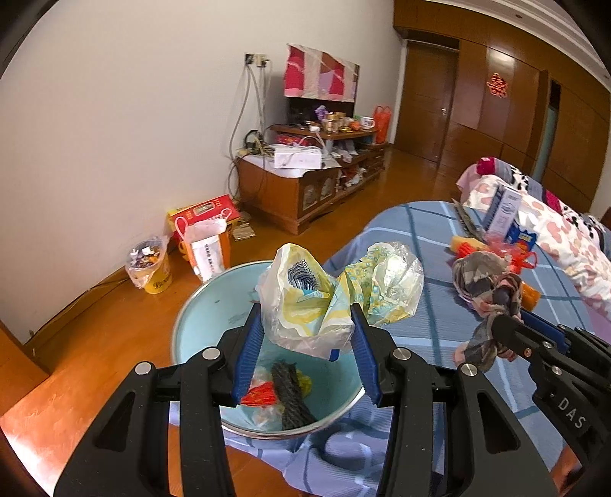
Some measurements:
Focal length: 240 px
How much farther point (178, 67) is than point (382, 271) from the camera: 23.5 inches.
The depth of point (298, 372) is 14.9 inches.
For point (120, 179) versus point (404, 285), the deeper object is point (120, 179).
